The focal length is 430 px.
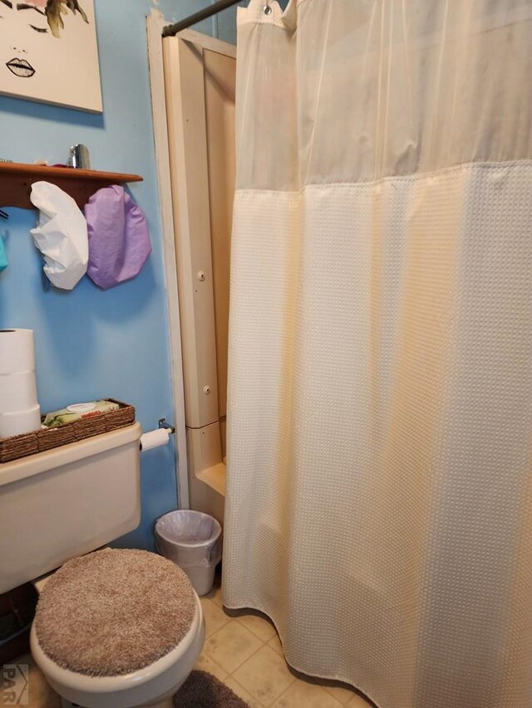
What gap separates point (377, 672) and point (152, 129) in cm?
177

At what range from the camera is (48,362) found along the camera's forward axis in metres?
1.31

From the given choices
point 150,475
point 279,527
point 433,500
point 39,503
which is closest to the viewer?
point 433,500

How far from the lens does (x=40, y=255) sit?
4.08 feet

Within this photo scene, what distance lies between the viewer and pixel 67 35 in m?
1.18

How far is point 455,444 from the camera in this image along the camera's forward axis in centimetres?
93

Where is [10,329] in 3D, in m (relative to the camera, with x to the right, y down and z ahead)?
(-0.71, -0.07, 1.21)

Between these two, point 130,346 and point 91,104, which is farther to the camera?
point 130,346

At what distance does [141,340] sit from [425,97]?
1096 mm

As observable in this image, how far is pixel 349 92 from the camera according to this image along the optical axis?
1025 millimetres

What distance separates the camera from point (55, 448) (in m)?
1.18

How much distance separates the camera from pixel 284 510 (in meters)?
1.36

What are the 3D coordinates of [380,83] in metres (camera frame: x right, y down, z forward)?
(0.25, -0.60, 0.97)

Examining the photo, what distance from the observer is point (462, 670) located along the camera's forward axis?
104cm

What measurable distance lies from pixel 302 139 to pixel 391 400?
27.7 inches

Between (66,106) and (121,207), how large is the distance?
0.30m

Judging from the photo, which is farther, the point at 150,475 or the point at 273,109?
the point at 150,475

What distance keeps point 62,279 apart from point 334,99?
2.81 feet

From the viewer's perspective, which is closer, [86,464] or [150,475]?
[86,464]

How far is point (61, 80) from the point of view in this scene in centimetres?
119

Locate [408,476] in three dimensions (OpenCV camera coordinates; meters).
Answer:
(0.35, 0.30, 1.06)

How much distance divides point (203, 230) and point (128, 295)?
360 millimetres

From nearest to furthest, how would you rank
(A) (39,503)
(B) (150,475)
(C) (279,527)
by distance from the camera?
(A) (39,503) < (C) (279,527) < (B) (150,475)
